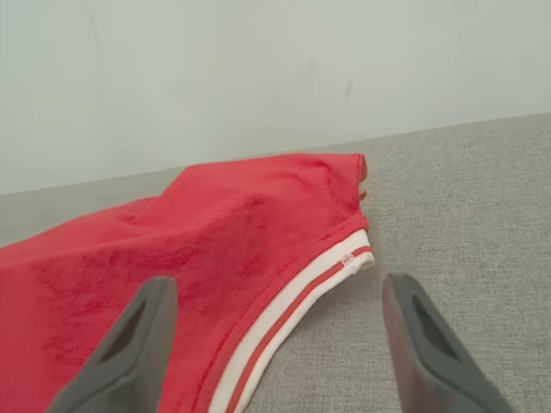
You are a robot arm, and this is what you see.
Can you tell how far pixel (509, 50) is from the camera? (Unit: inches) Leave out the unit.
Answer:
21.0
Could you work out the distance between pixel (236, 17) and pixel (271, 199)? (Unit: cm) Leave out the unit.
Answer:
39.2
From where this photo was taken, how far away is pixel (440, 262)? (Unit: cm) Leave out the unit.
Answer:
24.7
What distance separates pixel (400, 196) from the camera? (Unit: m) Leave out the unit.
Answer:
0.317
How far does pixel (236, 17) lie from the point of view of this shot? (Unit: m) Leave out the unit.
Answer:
0.585
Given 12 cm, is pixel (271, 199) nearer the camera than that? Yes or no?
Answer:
No
